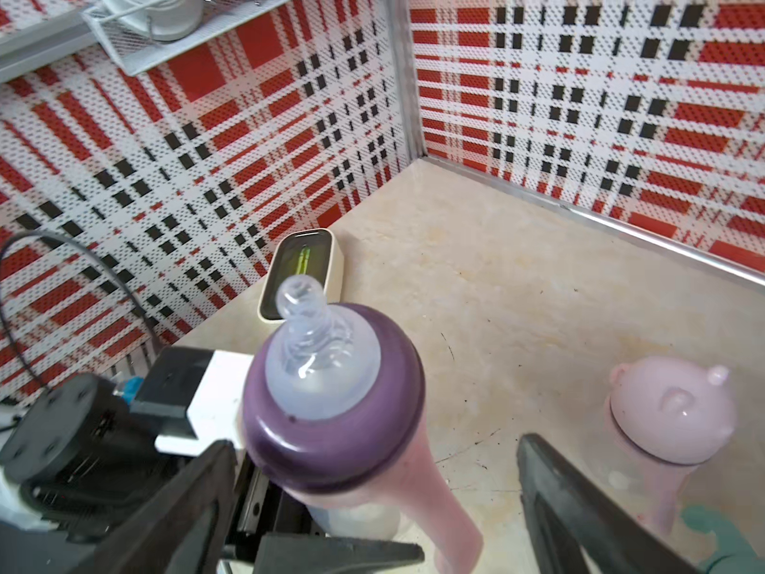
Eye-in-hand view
| the pink eared cap lateral offset from jaws | 0.206 meters right |
| the teal handle lateral offset from jaws | 0.250 meters right |
| the purple nipple collar lateral offset from jaws | 0.012 meters left |
